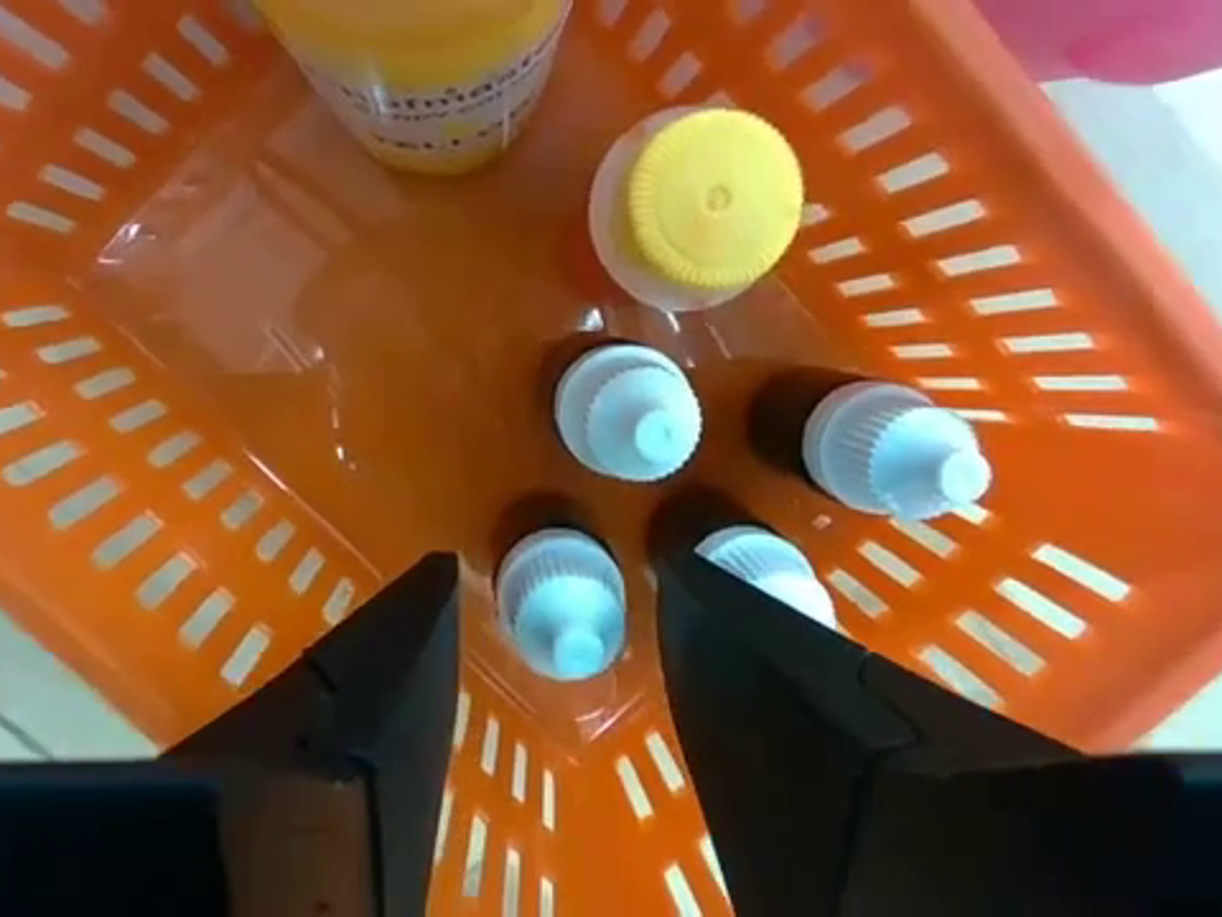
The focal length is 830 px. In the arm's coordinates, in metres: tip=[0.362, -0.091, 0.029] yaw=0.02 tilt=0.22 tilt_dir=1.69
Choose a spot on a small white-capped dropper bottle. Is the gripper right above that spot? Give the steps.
Small white-capped dropper bottle: pixel (561, 607)
Spot straight below the gripper: (575, 596)
Error right in the picture ≈ -0.002 m
Error up in the picture ≈ 0.000 m
Picture right, in the arm's axes = (cos(yaw), sin(yaw)) = (cos(0.02), sin(0.02)) = (1.000, 0.020)
Picture up, in the arm's axes = (-sin(yaw), cos(yaw)) = (-0.020, 1.000)
Move = error right × picture right + error up × picture up = -0.002 × (1.000, 0.020) + 0.000 × (-0.020, 1.000) = (-0.002, 0.000) m
Goal = tip + move = (0.362, -0.091) + (-0.002, 0.000) = (0.360, -0.091) m
Length of the move = √((-0.002)² + 0.000²) = 0.002 m
Lined up (within 0.02 m)? 0.002 < 0.02, so yes
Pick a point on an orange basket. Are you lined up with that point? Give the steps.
Orange basket: pixel (70, 309)
Spot straight below the gripper: (575, 596)
Error right in the picture ≈ -0.078 m
Error up in the picture ≈ 0.038 m
Picture right, in the arm's axes = (cos(yaw), sin(yaw)) = (cos(0.02), sin(0.02)) = (1.000, 0.020)
Picture up, in the arm's axes = (-sin(yaw), cos(yaw)) = (-0.020, 1.000)
Move = error right × picture right + error up × picture up = -0.078 × (1.000, 0.020) + 0.038 × (-0.020, 1.000) = (-0.079, 0.036) m
Goal = tip + move = (0.362, -0.091) + (-0.079, 0.036) = (0.283, -0.055) m
Length of the move = √((-0.079)² + 0.036²) = 0.087 m
Lined up (within 0.02 m)? 0.087 ≥ 0.02, so no
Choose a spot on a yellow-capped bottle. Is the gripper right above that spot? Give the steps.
Yellow-capped bottle: pixel (701, 202)
Spot straight below the gripper: (575, 596)
Error right in the picture ≈ 0.008 m
Error up in the picture ≈ 0.046 m
Picture right, in the arm's axes = (cos(yaw), sin(yaw)) = (cos(0.02), sin(0.02)) = (1.000, 0.020)
Picture up, in the arm's axes = (-sin(yaw), cos(yaw)) = (-0.020, 1.000)
Move = error right × picture right + error up × picture up = 0.008 × (1.000, 0.020) + 0.046 × (-0.020, 1.000) = (0.007, 0.046) m
Goal = tip + move = (0.362, -0.091) + (0.007, 0.046) = (0.369, -0.045) m
Length of the move = √(0.007² + 0.046²) = 0.047 m
Lined up (within 0.02 m)? 0.047 ≥ 0.02, so no
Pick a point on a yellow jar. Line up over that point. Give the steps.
Yellow jar: pixel (411, 64)
Spot straight below the gripper: (575, 596)
Error right in the picture ≈ -0.018 m
Error up in the picture ≈ 0.057 m
Picture right, in the arm's axes = (cos(yaw), sin(yaw)) = (cos(0.02), sin(0.02)) = (1.000, 0.020)
Picture up, in the arm's axes = (-sin(yaw), cos(yaw)) = (-0.020, 1.000)
Move = error right × picture right + error up × picture up = -0.018 × (1.000, 0.020) + 0.057 × (-0.020, 1.000) = (-0.019, 0.057) m
Goal = tip + move = (0.362, -0.091) + (-0.019, 0.057) = (0.343, -0.034) m
Length of the move = √((-0.019)² + 0.057²) = 0.060 m
Already lined up (within 0.02 m)? 0.060 ≥ 0.02, so no
